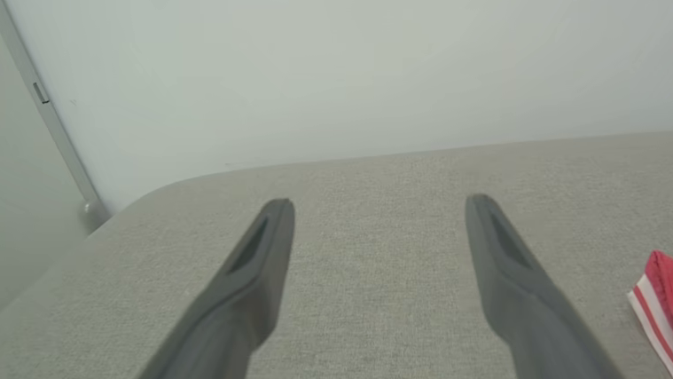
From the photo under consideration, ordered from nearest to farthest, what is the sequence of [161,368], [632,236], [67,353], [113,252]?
[161,368], [632,236], [67,353], [113,252]

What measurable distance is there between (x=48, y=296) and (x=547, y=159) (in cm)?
48.4

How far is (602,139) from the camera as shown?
0.44 meters

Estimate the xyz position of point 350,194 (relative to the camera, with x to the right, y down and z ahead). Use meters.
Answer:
(0.015, 0.005, 0.441)

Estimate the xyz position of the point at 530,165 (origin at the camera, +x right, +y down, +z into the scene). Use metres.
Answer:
(0.197, -0.024, 0.419)

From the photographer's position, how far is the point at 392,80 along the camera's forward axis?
0.67m

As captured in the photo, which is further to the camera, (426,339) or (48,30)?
(48,30)

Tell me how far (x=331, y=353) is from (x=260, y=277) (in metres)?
0.20

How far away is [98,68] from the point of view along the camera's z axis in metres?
0.78

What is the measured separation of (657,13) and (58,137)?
3.295 feet

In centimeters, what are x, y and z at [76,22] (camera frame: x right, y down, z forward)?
(-41.5, -26.9, 74.6)

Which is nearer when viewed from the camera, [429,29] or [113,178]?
[429,29]

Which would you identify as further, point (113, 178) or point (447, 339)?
point (113, 178)

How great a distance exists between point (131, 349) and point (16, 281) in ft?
1.94

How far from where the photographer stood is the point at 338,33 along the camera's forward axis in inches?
25.88

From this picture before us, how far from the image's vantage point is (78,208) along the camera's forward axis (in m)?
0.89

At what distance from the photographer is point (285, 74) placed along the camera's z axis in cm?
70.9

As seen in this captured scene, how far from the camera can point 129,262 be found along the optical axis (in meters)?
0.42

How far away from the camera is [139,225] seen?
1.633 feet

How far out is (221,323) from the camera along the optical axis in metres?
0.08

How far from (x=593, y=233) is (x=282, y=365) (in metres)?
0.24

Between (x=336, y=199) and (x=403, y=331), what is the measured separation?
7.50 inches

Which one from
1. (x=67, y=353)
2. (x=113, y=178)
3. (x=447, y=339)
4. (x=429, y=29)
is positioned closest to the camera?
(x=447, y=339)
